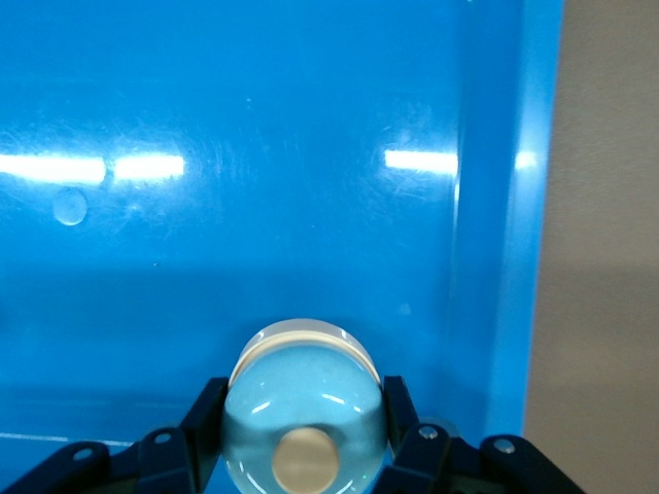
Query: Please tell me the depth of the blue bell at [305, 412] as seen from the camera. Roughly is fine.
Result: 5 in
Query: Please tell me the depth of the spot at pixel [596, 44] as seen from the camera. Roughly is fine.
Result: 7 in
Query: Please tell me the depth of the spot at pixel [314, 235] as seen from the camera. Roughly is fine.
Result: 7 in
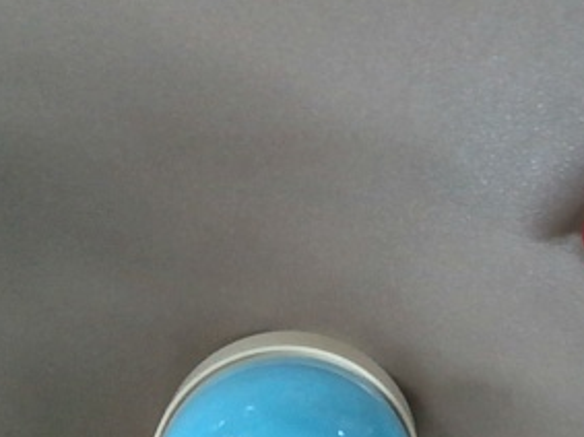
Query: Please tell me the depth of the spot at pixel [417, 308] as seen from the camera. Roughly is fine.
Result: 8 in
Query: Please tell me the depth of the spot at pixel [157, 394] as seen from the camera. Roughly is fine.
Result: 8 in
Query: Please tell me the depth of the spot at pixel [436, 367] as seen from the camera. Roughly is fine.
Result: 8 in
